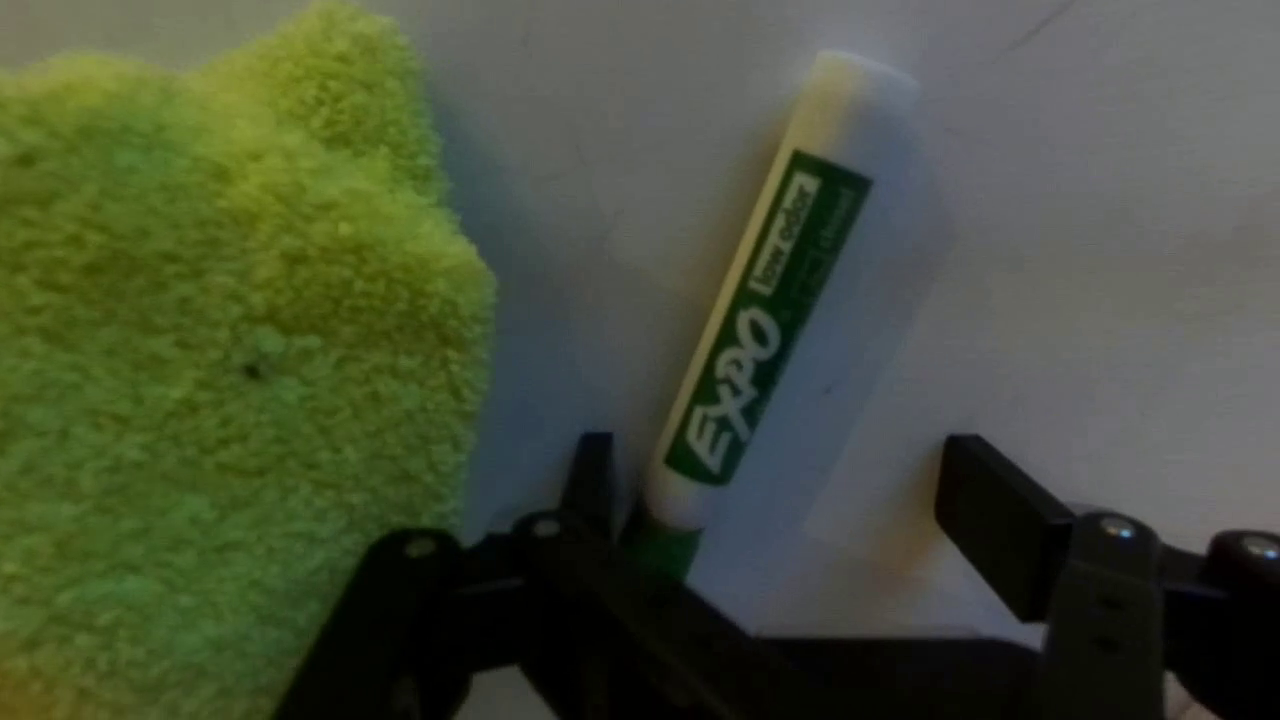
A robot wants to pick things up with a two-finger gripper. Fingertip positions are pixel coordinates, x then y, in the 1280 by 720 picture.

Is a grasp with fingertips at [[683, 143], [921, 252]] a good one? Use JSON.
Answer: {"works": true}

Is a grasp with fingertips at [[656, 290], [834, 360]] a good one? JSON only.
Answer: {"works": true}

